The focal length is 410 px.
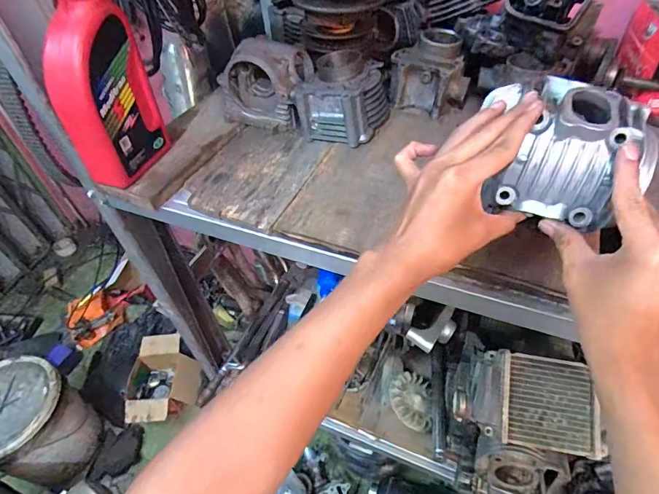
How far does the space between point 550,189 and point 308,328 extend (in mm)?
226

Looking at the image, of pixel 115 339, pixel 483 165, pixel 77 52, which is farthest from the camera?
pixel 115 339

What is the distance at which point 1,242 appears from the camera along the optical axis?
1.704 m

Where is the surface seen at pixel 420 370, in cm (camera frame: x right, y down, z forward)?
(20.8, 28.1, 94.0)

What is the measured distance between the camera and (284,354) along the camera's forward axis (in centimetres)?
30.9

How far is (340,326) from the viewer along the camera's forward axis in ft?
1.042

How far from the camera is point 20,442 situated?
1083mm

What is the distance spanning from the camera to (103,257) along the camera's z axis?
1683mm

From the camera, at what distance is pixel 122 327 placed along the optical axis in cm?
163.4

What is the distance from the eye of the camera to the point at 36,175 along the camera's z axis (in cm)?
173.2

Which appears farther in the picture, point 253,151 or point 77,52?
point 253,151

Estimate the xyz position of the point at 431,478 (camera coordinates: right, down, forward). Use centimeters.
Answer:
(27.9, 63.5, 113.5)

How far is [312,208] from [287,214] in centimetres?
3.1

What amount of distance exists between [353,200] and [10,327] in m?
1.772

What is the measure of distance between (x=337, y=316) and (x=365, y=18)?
500mm

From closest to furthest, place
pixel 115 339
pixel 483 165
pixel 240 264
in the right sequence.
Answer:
pixel 483 165
pixel 240 264
pixel 115 339

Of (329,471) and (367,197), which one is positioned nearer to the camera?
(367,197)

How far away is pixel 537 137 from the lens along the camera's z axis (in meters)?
0.330

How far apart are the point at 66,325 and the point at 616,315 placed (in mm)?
1847

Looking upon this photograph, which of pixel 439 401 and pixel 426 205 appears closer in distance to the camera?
pixel 426 205

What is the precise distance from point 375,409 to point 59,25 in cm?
84.2

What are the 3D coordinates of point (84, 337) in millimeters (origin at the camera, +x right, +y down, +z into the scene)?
(-954, 353, 1608)

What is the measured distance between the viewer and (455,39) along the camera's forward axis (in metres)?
0.610
